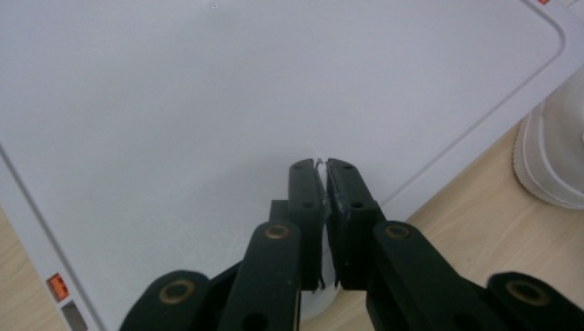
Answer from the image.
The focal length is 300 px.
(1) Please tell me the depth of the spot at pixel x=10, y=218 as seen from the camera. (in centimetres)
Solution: 12.3 centimetres
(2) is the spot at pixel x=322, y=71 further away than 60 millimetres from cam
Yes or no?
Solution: Yes
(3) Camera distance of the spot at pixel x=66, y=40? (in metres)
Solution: 0.151 metres
